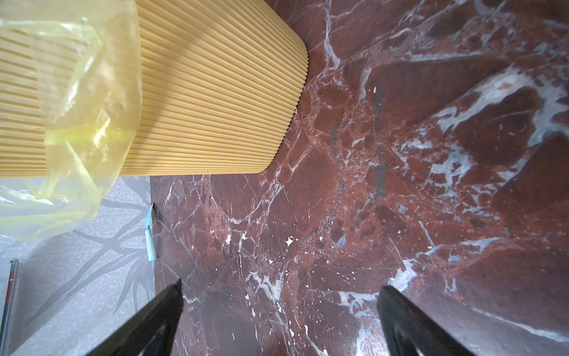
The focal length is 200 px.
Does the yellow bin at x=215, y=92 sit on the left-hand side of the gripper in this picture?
yes
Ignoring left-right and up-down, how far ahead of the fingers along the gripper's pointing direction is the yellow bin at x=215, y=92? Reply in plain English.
To be level with the yellow bin at x=215, y=92, the gripper must still advance 5.6 inches.
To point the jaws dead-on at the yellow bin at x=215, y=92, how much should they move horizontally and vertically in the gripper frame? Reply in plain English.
The sideways and vertical offset from the gripper's axis to the yellow bin at x=215, y=92 is 2.2 inches left and 2.8 inches up.
